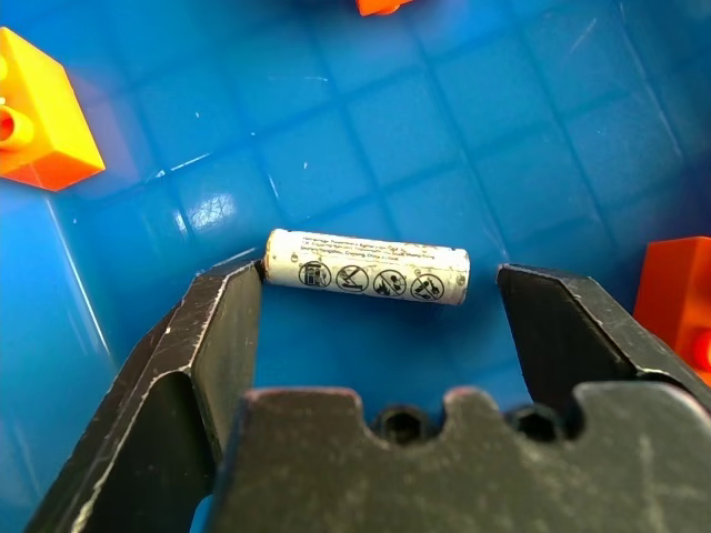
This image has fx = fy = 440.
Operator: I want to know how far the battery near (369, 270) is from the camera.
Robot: 9.7 centimeters
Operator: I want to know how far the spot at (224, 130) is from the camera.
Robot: 10.7 centimeters
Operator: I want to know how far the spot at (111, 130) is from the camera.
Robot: 10.7 centimeters
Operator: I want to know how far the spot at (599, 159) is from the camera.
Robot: 10.8 centimeters
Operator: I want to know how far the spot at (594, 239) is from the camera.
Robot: 10.7 centimeters
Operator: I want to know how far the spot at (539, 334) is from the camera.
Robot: 8.6 centimeters
